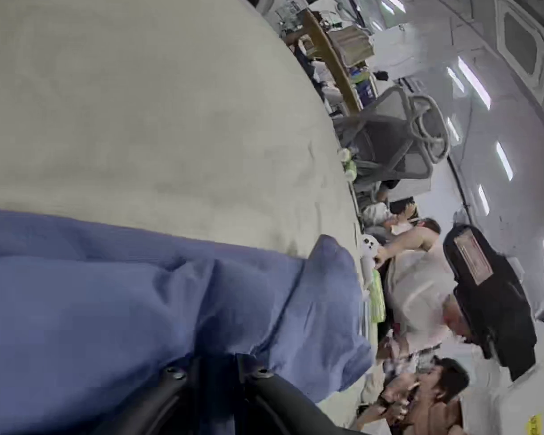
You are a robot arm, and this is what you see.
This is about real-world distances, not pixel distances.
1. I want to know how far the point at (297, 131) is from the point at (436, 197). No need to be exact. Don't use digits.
Two hundred twenty-seven inches.
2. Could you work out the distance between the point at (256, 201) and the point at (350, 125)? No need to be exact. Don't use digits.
Fifty-one inches.
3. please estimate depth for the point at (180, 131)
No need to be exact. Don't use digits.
Six inches.
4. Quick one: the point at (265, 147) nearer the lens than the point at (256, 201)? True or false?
False.
